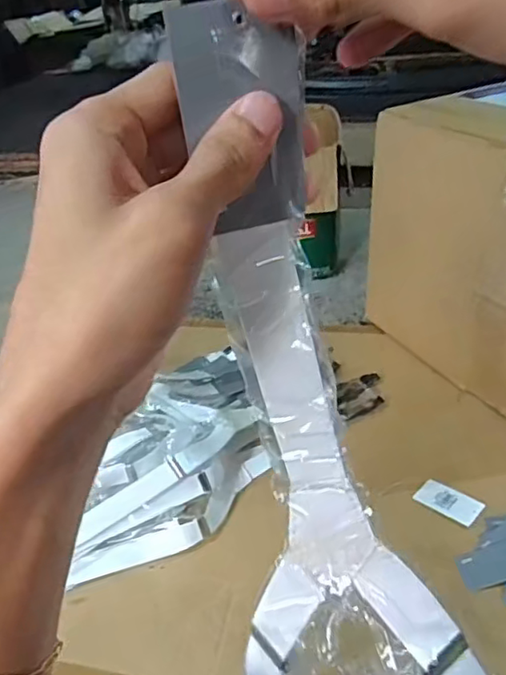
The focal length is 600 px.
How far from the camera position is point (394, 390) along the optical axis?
864mm

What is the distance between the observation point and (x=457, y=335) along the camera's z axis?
0.832m

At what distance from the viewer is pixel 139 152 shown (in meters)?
0.193

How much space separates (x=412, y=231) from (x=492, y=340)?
0.617 ft

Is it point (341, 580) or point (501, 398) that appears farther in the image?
point (501, 398)

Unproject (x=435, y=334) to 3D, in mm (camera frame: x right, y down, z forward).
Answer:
(261, -4, 866)

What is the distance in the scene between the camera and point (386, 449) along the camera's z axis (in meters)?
0.802

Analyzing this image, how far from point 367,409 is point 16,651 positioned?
0.688 m

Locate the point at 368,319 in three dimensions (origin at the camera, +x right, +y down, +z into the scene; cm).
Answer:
(19.3, -2.8, 100.8)

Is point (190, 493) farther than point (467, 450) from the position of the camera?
No

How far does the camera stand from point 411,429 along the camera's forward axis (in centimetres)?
81.0

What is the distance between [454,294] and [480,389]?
13.7cm

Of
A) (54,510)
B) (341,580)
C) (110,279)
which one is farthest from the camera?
(341,580)

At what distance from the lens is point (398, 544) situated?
661 mm

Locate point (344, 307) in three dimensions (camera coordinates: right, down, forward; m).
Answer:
(0.163, -0.052, 1.078)

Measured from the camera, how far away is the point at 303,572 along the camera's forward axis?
0.924 feet

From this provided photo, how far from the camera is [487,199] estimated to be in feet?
2.386

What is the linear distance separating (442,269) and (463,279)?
0.037 m

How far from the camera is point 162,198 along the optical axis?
0.168m

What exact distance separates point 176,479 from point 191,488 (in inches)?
0.77

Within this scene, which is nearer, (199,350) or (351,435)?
(351,435)

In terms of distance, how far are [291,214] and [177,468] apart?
0.500 metres

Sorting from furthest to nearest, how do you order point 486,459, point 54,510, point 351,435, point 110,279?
point 351,435 → point 486,459 → point 54,510 → point 110,279
